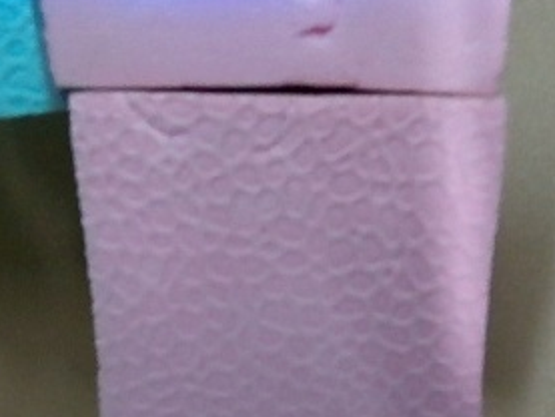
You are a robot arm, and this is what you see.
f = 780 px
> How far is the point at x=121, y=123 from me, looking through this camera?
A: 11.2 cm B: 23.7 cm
A
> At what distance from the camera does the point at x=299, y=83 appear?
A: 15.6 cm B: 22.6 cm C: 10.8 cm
C
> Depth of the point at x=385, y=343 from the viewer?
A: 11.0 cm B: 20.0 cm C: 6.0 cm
A
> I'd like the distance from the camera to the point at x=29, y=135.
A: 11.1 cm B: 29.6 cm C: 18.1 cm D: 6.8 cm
C
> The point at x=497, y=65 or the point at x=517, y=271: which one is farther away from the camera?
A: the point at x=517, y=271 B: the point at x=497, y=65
A
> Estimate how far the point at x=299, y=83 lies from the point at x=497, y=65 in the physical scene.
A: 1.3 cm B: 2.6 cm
B
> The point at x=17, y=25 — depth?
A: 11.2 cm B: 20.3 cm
A
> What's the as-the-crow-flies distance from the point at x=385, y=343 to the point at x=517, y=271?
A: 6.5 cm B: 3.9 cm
A
